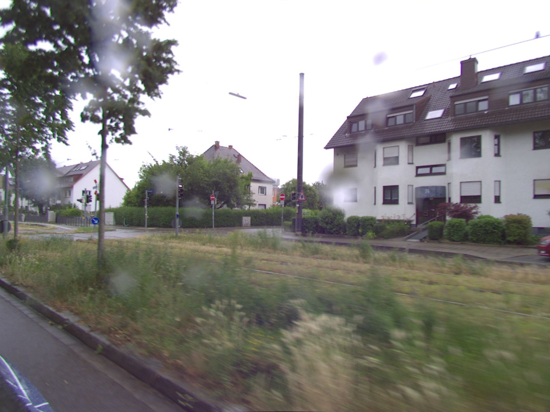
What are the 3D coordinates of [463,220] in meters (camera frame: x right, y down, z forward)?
(9.74, 0.76, 17.43)

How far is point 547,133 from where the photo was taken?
1895cm

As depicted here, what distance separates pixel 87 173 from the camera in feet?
227

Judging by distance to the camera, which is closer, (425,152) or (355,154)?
(425,152)

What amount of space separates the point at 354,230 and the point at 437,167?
10.9 meters

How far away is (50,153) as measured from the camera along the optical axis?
1237 centimetres

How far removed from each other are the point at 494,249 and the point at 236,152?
48650mm

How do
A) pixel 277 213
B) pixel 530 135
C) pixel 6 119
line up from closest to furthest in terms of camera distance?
pixel 6 119
pixel 530 135
pixel 277 213

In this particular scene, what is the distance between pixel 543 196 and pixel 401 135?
9.05 meters

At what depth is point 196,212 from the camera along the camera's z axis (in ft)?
115

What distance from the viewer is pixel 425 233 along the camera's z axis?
2047 cm

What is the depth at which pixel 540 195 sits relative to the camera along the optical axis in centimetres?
1913

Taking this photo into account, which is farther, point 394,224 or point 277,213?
point 277,213

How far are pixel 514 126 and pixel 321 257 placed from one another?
16.3 m

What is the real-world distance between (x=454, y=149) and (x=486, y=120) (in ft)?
7.63

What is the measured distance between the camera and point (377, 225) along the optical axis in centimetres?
2062

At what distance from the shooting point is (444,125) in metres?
22.0

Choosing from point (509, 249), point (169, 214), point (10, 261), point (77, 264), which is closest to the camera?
point (77, 264)

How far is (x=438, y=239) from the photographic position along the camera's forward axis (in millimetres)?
18317

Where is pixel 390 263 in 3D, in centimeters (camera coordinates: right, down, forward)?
(347, 169, 1019)

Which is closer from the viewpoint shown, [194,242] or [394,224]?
[194,242]

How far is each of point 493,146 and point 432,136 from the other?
656 cm

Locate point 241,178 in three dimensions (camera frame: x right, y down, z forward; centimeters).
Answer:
(-448, -359, 4574)
